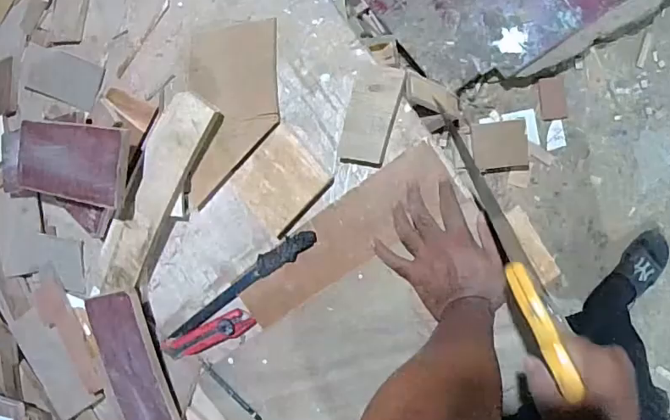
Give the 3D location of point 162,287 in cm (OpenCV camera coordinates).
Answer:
(-25.6, 10.2, 72.4)

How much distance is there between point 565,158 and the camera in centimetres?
120.4

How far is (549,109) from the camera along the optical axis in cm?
119.7

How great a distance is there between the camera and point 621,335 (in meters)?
0.902

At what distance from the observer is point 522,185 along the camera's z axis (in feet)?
4.067

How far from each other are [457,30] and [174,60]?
70.4 centimetres

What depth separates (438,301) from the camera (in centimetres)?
55.6

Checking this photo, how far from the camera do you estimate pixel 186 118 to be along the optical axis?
2.087ft

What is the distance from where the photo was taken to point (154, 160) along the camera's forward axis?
0.658 m

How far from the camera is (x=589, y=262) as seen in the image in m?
1.219

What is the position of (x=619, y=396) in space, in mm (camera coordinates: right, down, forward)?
(227, 154, 360)

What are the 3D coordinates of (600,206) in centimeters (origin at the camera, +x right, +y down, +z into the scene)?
(66.0, -1.9, 119.1)

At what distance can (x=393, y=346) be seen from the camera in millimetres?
606
